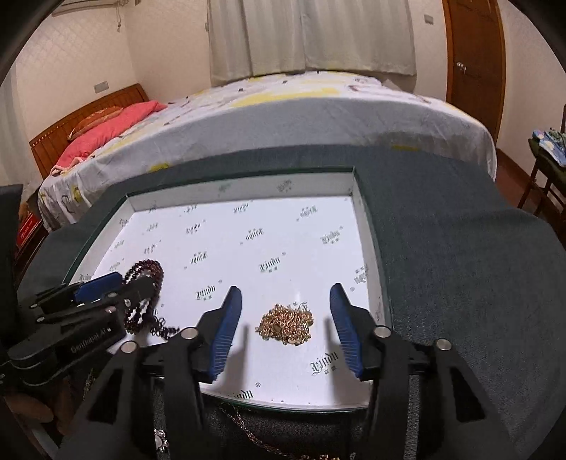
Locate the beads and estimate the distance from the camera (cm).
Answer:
(157,275), 17.6 cm

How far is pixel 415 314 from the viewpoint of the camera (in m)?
0.130

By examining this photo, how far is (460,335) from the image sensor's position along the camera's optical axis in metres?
0.108

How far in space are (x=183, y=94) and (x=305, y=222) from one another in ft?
6.965

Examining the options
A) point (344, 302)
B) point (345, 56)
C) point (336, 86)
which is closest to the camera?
point (344, 302)

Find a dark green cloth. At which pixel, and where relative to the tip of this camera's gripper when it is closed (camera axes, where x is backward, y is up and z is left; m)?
[460, 247], offset (-0.031, 0.026, -0.167)

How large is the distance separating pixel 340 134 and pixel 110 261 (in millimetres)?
438

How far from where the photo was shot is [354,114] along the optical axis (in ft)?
1.157

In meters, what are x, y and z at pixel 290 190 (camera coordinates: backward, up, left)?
(-0.237, 0.052, -0.005)

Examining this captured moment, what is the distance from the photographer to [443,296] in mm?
133

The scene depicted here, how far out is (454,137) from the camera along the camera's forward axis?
325 millimetres

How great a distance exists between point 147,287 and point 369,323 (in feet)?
0.530

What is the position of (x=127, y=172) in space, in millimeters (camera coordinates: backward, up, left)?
(-493, 191, 468)

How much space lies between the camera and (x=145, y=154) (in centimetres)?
46.3

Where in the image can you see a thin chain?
(247, 432)

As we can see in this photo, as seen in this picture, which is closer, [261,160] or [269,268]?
[269,268]

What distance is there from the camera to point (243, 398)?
0.107 metres

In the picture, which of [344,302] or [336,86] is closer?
[344,302]

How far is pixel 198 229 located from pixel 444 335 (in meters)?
0.251

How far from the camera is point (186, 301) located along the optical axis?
0.536 ft
